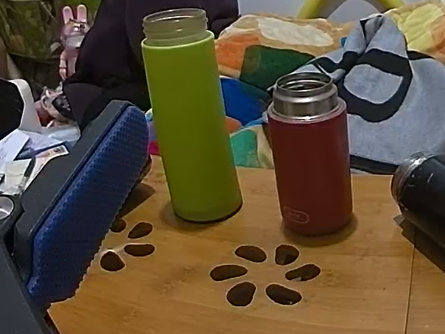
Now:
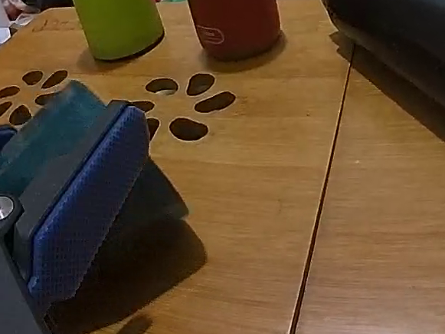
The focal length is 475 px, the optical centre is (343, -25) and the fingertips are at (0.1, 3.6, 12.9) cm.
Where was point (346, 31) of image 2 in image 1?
[410, 218]
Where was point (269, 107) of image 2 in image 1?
[350, 281]
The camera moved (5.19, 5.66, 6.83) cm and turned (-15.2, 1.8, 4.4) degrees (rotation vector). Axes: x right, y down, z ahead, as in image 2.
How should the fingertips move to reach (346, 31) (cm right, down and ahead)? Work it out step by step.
Same point in image 1: (410, 218)
Lens distortion: too large to triangulate
Estimated depth ~ 29.4 cm
Right of the camera = (x - centre x) * depth / focal length = (346 - 343) * 29.4 / 475 = 0.2 cm
Down from the camera = (y - centre y) * depth / focal length = (31 - (-25)) * 29.4 / 475 = 3.5 cm
Offset = (right, down, depth) - fingertips = (0.2, 3.5, 29.4) - (0.1, 3.6, 12.9) = (0.1, -0.1, 16.5) cm
Between the fingers? no
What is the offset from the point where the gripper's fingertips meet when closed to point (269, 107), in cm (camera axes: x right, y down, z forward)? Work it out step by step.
Same point in image 1: (350, 281)
Lens distortion: too large to triangulate
Estimated depth ~ 26.6 cm
Right of the camera ~ -4.2 cm
Down from the camera ~ 7.7 cm
Offset = (right, down, depth) - fingertips = (-4.2, 7.7, 26.6) - (0.1, 3.6, 12.9) = (-4.3, 4.1, 13.7) cm
Between the fingers? no
